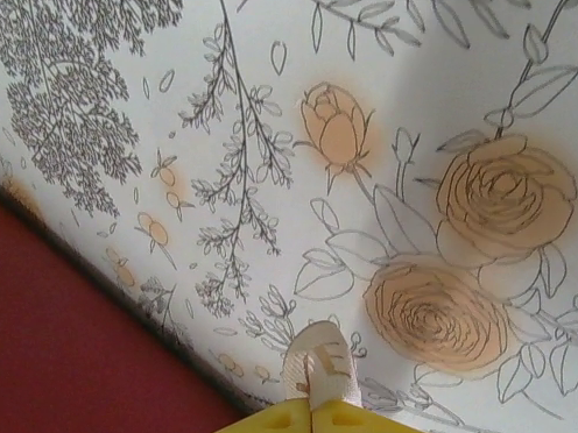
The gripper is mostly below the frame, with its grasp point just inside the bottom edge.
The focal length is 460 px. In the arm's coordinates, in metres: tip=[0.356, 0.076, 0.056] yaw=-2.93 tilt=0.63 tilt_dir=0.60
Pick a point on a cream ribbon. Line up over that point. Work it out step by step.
Cream ribbon: at (318, 373)
Spot straight below the gripper: (340, 379)
Offset right in the picture ≈ -0.003 m
Offset up in the picture ≈ 0.003 m
Picture right, in the arm's axes = (cos(yaw), sin(yaw)) = (cos(-2.93), sin(-2.93)) = (-0.978, -0.210)
Picture up, in the arm's axes = (-sin(yaw), cos(yaw)) = (0.210, -0.978)
Move = offset right * picture right + offset up * picture up = -0.003 * (-0.978, -0.210) + 0.003 * (0.210, -0.978) = (0.004, -0.002) m
Goal = tip + move = (0.356, 0.076) + (0.004, -0.002) = (0.360, 0.074) m
Distance to move = sqrt(0.004^2 + (-0.002)^2) = 0.004 m
Lined up already (within 0.02 m)? 0.004 < 0.02, so yes
